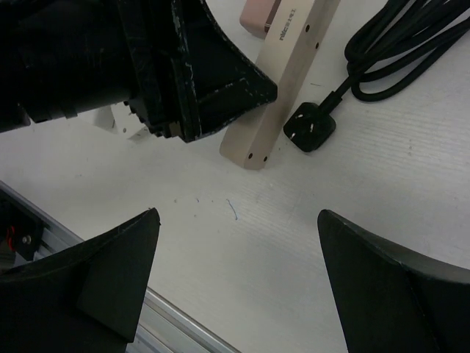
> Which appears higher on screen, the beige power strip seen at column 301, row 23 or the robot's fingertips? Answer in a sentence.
The beige power strip seen at column 301, row 23 is higher in the 2D image.
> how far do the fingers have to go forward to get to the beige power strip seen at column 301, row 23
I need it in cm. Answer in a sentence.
The fingertips would come level with the beige power strip seen at column 301, row 23 after a forward move of 14.5 centimeters.
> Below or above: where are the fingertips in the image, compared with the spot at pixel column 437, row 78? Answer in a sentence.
The fingertips appear below the spot at pixel column 437, row 78 in the image.
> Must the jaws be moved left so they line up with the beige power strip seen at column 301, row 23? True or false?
False.
